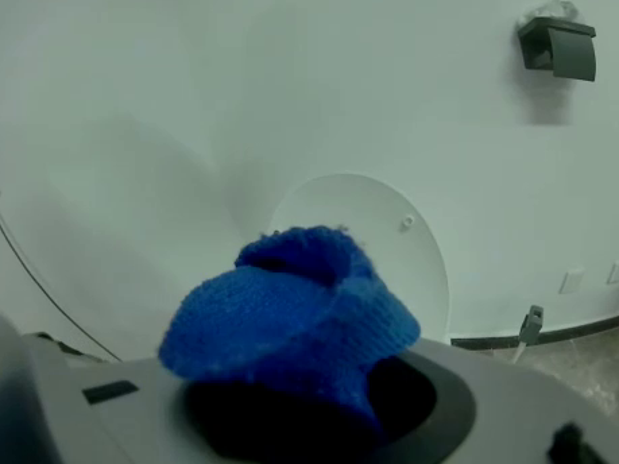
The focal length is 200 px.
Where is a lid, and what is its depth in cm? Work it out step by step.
Location: (374, 239)
Endpoints: (301, 186), (448, 291)
Size in the image = √((448 − 301)² + (291 − 186)²) = 181 px
True size ≈ 30.0 cm
Depth = focal length × true size ÷ size in the image = 200 × 30.0 ÷ 181 = 33.1 cm
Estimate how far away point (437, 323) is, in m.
0.31
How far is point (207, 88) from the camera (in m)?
0.61
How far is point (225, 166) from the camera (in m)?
0.71
